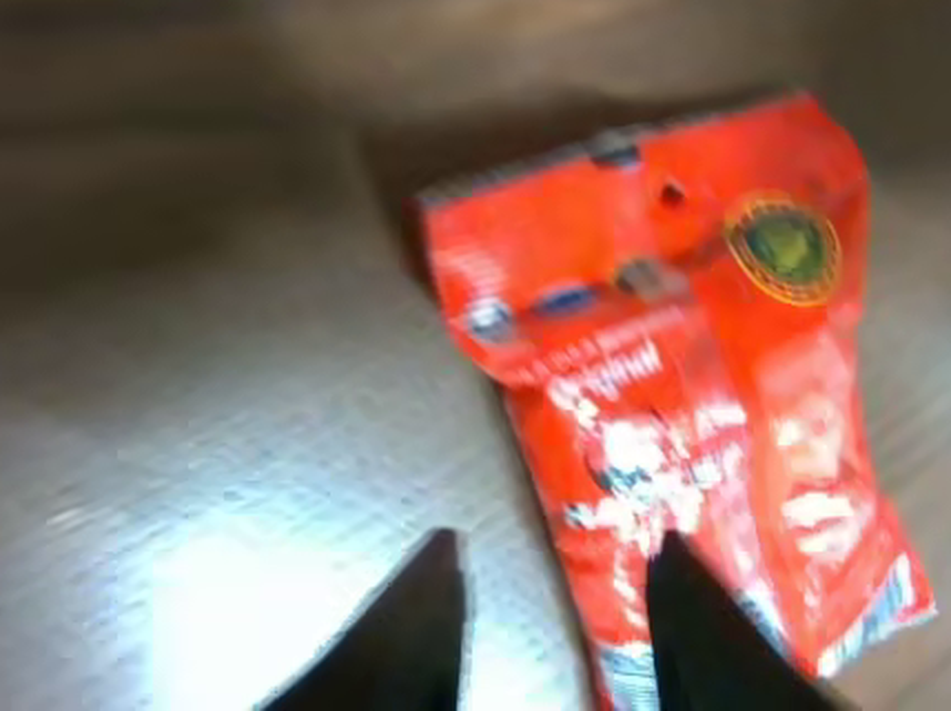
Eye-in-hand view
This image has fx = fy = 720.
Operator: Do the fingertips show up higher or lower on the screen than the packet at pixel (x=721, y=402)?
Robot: Lower.
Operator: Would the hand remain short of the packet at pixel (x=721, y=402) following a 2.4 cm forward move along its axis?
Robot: Yes.
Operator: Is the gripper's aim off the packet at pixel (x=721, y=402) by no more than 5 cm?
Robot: Yes.
